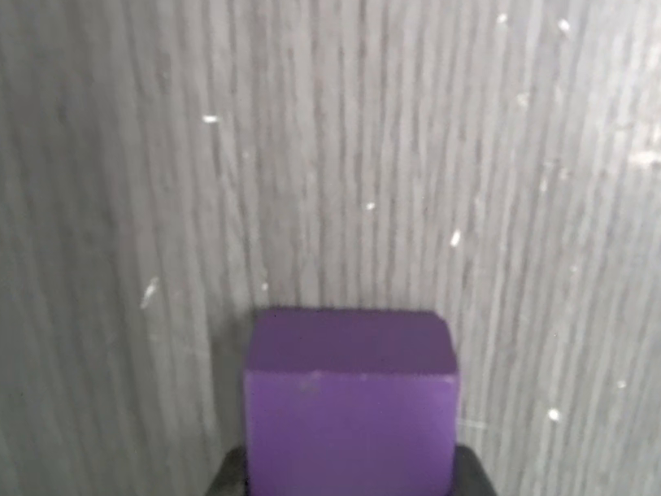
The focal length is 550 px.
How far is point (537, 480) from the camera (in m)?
0.097
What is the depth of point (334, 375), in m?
0.074
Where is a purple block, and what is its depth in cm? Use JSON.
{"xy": [350, 377], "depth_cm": 7.4}
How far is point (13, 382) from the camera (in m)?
0.094
